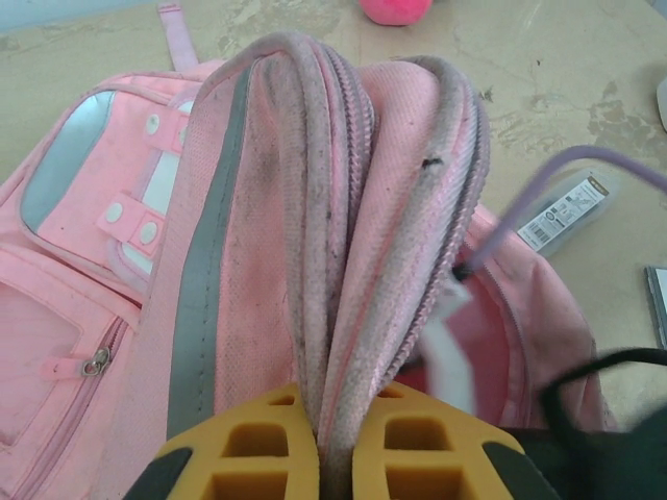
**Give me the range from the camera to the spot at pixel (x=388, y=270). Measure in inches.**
3in

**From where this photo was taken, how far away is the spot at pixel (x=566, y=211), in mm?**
374mm

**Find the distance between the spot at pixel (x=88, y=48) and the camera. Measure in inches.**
18in

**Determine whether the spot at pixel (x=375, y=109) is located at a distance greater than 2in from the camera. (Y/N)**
Y

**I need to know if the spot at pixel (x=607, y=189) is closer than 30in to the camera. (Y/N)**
Y

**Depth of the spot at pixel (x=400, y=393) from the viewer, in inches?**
3in

